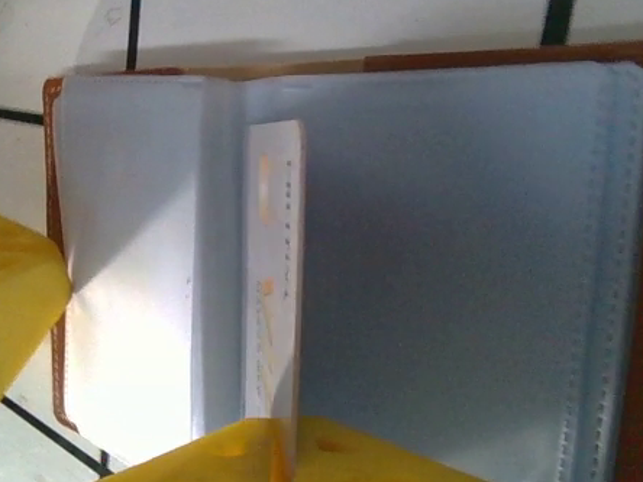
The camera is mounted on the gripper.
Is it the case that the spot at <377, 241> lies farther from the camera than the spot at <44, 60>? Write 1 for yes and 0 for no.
0
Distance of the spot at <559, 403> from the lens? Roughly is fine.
9 centimeters.
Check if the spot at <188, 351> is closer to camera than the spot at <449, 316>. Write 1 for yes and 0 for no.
0
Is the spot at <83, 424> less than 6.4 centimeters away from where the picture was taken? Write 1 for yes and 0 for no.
0
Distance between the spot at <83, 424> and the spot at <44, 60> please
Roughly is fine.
11 centimeters.
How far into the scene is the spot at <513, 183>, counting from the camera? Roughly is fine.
9 centimeters.
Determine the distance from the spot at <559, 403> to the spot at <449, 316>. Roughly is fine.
2 centimeters.
